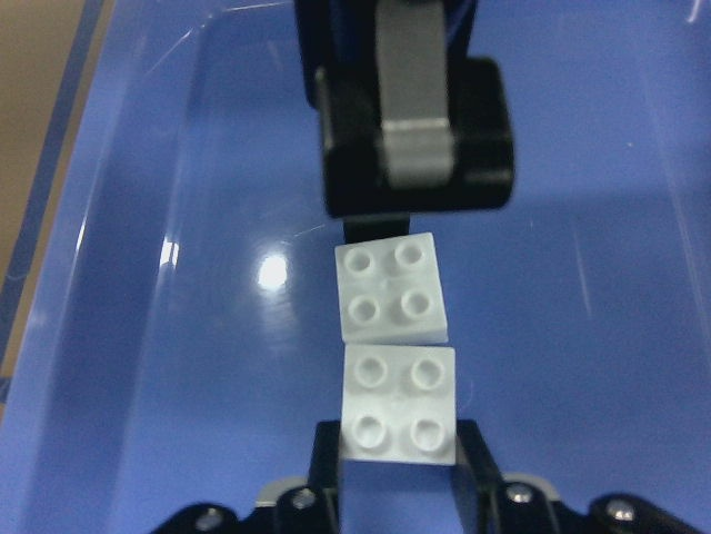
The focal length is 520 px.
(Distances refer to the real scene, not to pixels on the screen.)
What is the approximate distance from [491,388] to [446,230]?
5.7cm

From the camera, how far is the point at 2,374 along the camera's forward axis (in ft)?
0.642

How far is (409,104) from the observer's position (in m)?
0.071

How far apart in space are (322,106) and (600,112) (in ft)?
0.511

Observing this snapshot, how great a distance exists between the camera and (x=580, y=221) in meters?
0.178

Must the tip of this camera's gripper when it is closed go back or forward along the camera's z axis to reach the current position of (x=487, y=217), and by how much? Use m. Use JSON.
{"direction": "forward", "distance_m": 0.024}

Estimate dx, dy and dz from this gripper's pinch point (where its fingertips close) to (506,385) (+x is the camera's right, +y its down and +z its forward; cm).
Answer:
(3.5, -2.0, 0.2)

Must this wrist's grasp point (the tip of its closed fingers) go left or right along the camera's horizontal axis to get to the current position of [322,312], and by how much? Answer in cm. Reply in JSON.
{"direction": "left", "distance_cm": 2.4}

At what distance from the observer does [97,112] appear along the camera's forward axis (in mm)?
196

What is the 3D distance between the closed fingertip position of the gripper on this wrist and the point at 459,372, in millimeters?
32

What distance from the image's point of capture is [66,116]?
240mm

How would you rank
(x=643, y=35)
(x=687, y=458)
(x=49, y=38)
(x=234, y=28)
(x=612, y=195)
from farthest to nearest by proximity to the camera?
1. (x=49, y=38)
2. (x=234, y=28)
3. (x=643, y=35)
4. (x=612, y=195)
5. (x=687, y=458)

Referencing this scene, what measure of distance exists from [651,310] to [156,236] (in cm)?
17.8

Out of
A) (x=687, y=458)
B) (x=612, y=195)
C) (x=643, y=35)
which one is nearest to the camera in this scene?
(x=687, y=458)

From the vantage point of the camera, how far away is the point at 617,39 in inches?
7.94

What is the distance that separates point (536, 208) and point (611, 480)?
0.293ft

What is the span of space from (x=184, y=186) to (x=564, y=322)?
0.502 ft

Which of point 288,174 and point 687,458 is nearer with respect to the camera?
point 687,458

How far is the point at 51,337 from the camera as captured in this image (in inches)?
6.44

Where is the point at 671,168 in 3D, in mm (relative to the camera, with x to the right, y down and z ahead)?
(109, -34, 179)

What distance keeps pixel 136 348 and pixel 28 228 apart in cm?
8.3

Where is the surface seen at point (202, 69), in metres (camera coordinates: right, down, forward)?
(-0.070, -0.089, 0.233)

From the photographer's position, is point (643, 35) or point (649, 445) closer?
point (649, 445)

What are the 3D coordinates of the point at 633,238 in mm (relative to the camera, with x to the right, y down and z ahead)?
(92, -10, 173)

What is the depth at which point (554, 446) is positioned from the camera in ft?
0.505

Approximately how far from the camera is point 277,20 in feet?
0.773
